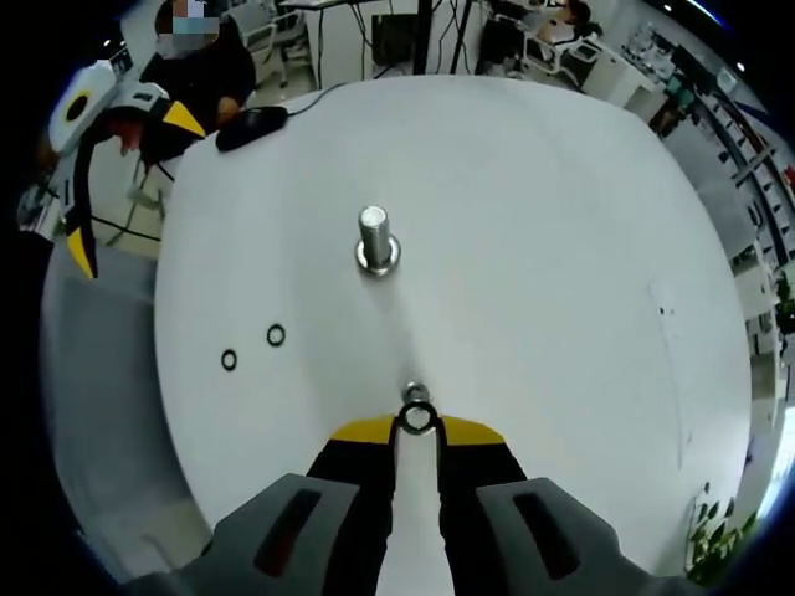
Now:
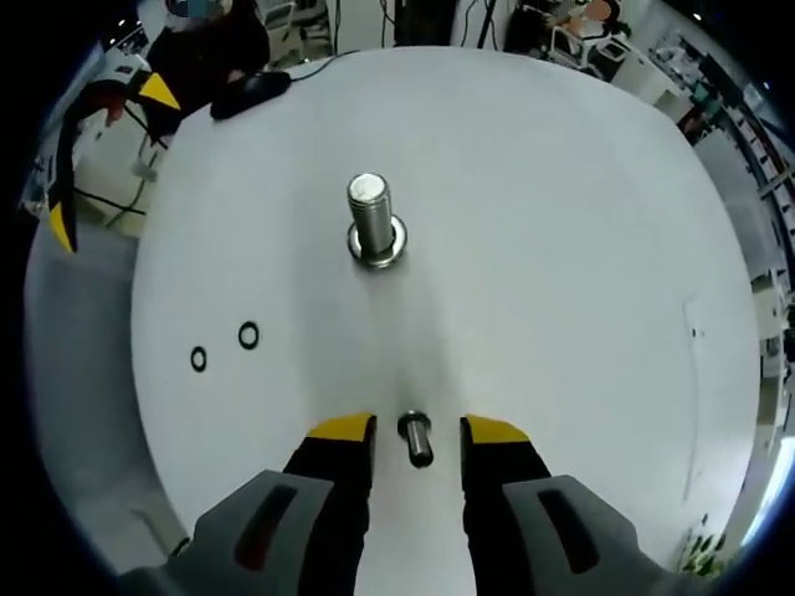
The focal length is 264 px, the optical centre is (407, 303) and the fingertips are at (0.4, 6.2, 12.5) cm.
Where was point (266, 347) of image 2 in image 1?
[290, 346]
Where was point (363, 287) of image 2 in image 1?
[368, 292]
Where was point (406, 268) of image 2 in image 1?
[401, 275]
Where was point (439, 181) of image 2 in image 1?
[424, 202]
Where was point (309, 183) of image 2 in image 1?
[318, 208]
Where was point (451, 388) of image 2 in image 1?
[444, 382]
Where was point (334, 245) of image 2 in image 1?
[343, 259]
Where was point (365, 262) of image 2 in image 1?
[369, 271]
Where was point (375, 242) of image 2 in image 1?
[378, 255]
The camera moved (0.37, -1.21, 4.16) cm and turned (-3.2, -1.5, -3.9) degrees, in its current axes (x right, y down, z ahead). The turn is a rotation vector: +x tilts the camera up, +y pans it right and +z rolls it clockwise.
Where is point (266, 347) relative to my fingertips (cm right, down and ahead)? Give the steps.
In image 1: (290, 346)
Lens distortion: too large to triangulate
Estimated depth ≈ 15.1 cm
Right of the camera ≈ -9.0 cm
Down from the camera ≈ 2.8 cm
Offset = (right, down, depth) - fingertips = (-9.0, 2.8, 15.1) - (0.4, 6.2, 12.5) = (-9.4, -3.4, 2.6) cm
Between the fingers? no
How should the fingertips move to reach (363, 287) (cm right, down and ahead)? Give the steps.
In image 1: (368, 292)
Lens distortion: too large to triangulate
Estimated depth ≈ 16.2 cm
Right of the camera = (x - centre x) * depth / focal length = (363 - 407) * 16.2 / 264 = -2.7 cm
Down from the camera = (y - centre y) * depth / focal length = (287 - 303) * 16.2 / 264 = -1.0 cm
Offset = (right, down, depth) - fingertips = (-2.7, -1.0, 16.2) - (0.4, 6.2, 12.5) = (-3.1, -7.2, 3.7) cm
Between the fingers? no
